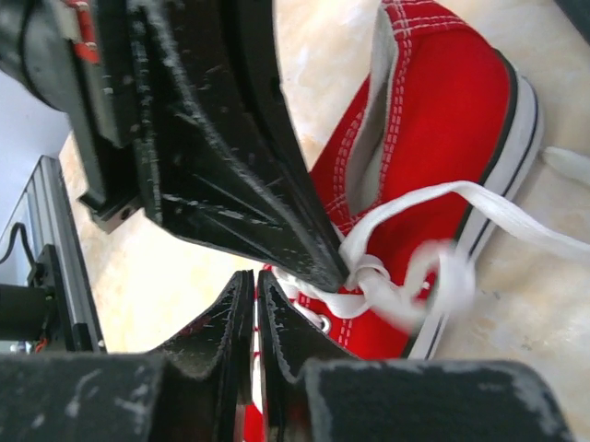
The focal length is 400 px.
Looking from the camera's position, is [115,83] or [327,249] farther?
[327,249]

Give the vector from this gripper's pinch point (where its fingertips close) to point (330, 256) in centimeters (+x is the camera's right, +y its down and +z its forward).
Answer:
(2.9, -0.8, 0.5)

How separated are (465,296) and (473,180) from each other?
0.05 m

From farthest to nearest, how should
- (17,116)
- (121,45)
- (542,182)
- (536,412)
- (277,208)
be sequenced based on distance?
(17,116) → (542,182) → (277,208) → (121,45) → (536,412)

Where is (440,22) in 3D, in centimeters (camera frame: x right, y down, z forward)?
(5.1, -7.1, 14.6)

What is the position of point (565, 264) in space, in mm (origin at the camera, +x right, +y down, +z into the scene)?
(103, 17, 159)

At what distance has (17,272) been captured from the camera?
57.3 centimetres

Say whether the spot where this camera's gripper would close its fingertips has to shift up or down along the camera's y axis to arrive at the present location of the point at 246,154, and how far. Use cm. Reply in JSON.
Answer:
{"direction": "up", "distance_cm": 4.3}

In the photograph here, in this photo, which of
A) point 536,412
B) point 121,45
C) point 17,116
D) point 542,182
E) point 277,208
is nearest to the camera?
point 536,412

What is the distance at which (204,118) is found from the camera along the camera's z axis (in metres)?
0.12

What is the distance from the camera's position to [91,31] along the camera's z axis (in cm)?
9.9

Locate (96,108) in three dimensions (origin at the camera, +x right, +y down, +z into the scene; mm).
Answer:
(-61, -35, 118)

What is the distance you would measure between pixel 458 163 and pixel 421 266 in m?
0.04

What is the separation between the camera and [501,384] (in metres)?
0.03

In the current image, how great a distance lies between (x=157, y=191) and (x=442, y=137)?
0.11 metres

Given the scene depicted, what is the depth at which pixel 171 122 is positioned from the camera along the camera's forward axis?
0.428ft

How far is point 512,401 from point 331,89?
0.804 feet

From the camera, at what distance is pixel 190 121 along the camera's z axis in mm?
130

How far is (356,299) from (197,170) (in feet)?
0.26

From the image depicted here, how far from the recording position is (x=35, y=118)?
59.7 cm

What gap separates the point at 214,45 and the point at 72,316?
418 mm

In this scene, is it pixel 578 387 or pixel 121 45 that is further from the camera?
pixel 578 387

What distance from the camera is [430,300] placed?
15.6 cm

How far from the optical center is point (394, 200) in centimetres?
14.6

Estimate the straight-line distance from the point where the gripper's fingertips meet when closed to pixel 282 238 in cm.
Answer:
1.9

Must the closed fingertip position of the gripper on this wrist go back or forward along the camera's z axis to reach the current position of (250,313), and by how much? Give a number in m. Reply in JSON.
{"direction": "back", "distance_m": 0.046}

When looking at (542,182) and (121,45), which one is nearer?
(121,45)
